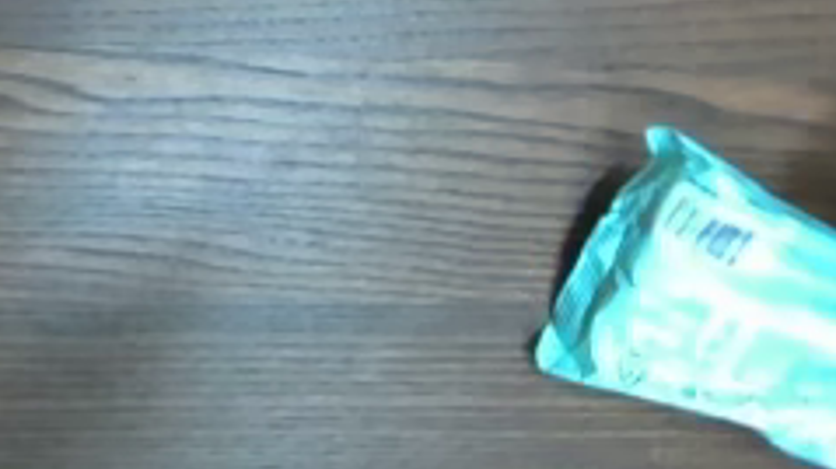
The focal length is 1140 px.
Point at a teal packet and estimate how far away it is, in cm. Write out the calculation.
Location: (732, 313)
Edges: (734, 423), (831, 229)
Apparent span = sqrt((831 - 734)^2 + (423 - 229)^2) = 217 px
Actual span: about 6.4 cm
Depth = focal length * actual span / apparent span = 1140 * 6.4 / 217 = 33.6 cm
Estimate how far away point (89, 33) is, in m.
0.33
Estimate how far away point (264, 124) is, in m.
0.34
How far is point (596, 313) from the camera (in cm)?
33.5
